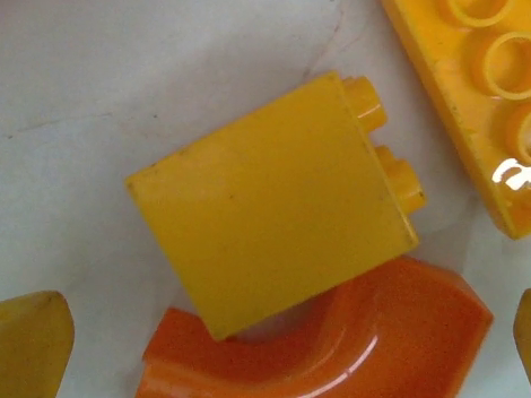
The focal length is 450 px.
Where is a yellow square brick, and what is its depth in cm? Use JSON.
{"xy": [268, 201], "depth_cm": 7.1}
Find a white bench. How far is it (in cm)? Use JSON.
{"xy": [92, 48], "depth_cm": 9.9}
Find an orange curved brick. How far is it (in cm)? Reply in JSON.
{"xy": [375, 358], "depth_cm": 9.9}
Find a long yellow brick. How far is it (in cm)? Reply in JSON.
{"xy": [511, 98], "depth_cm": 8.6}
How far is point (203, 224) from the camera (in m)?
0.072
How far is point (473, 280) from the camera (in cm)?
10.6
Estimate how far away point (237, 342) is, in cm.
10.4
